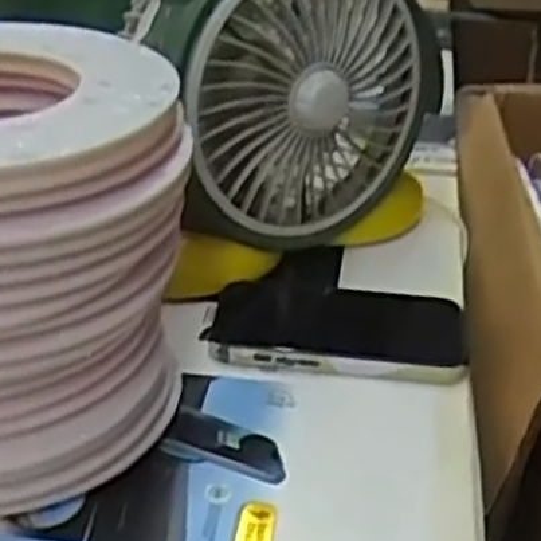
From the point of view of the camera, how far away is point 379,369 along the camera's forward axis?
0.60 m

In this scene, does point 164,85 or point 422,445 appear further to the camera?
point 422,445

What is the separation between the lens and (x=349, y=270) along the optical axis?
69.2 centimetres

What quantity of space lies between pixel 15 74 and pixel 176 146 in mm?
97

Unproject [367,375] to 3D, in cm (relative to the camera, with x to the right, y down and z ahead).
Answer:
(5.6, 6.1, 60.1)

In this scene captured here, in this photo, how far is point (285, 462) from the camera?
537 millimetres

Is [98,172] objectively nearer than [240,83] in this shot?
Yes

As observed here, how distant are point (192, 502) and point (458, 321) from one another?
0.22 metres

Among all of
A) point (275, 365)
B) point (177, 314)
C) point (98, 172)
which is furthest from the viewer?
point (177, 314)

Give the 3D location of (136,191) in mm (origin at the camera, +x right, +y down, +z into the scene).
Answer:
(-60, -35, 453)

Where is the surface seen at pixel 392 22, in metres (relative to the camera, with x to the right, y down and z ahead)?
(0.085, -0.173, 0.704)

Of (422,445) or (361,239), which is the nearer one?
(422,445)

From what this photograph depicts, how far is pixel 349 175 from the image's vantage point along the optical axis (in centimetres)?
72.0

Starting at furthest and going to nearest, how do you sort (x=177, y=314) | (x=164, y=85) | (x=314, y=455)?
(x=177, y=314)
(x=314, y=455)
(x=164, y=85)

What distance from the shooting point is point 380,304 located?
0.66m

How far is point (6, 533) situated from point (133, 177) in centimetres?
18.0

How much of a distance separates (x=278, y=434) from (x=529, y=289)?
0.576ft

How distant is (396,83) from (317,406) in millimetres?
252

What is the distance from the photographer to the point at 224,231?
2.165 ft

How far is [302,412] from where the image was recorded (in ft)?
1.88

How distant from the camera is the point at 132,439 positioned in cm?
53.5

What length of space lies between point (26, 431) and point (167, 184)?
0.434ft

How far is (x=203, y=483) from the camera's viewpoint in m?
0.52
